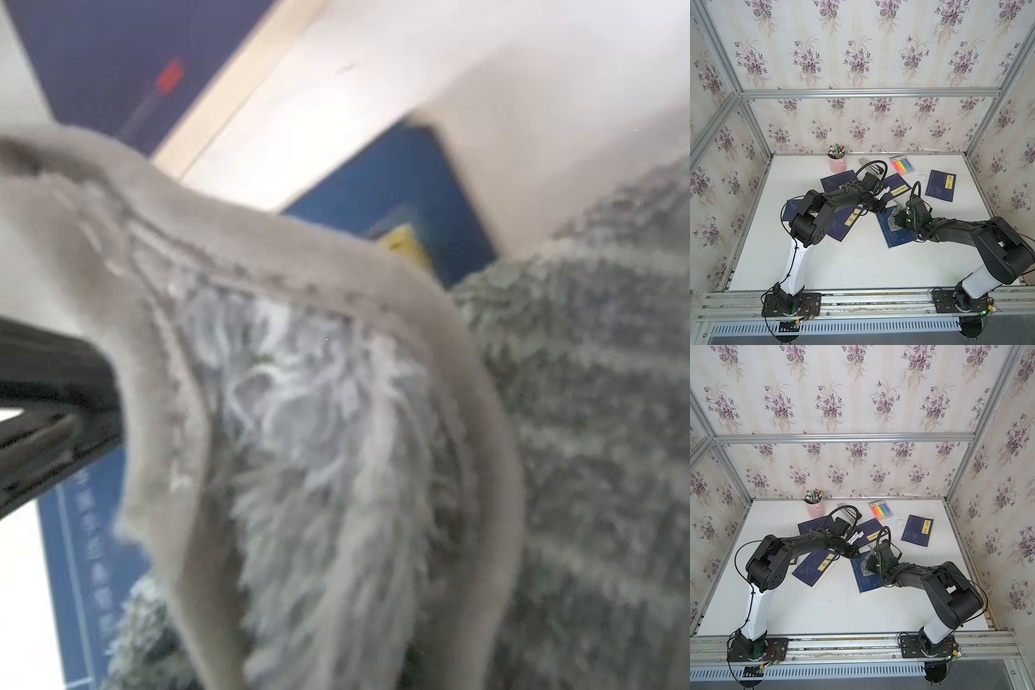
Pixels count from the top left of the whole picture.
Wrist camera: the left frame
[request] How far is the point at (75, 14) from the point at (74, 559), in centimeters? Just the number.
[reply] 13.1
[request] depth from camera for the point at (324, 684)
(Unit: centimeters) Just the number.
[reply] 6.7
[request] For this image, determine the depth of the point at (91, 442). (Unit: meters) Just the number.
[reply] 0.121
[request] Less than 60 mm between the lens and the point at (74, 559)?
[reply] No.
